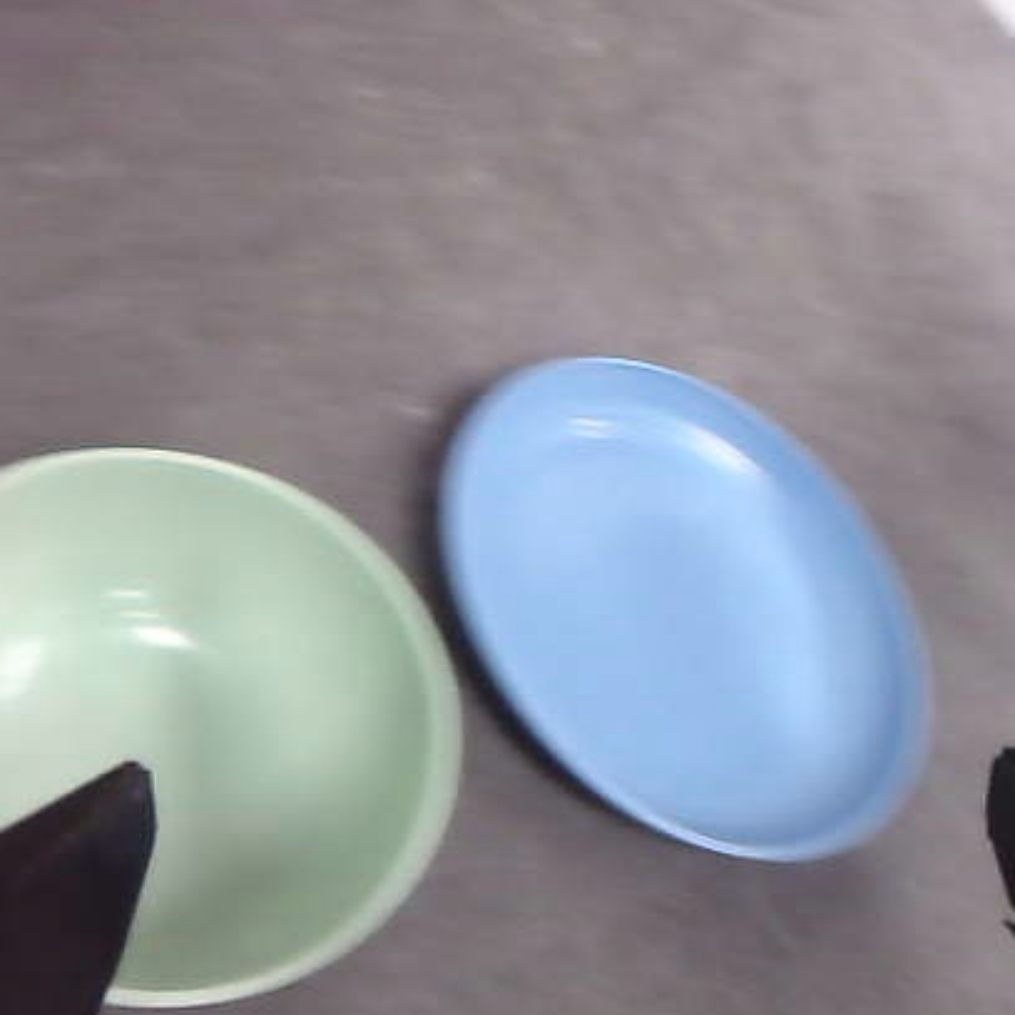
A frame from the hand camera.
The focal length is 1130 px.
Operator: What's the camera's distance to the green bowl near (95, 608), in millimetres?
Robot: About 311 millimetres.
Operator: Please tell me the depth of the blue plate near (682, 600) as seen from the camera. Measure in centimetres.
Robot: Maybe 42.9 centimetres.
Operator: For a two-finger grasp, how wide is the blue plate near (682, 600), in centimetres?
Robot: I'd say 20.4 centimetres.
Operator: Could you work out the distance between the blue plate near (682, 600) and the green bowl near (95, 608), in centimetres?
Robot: Just about 20.9 centimetres.
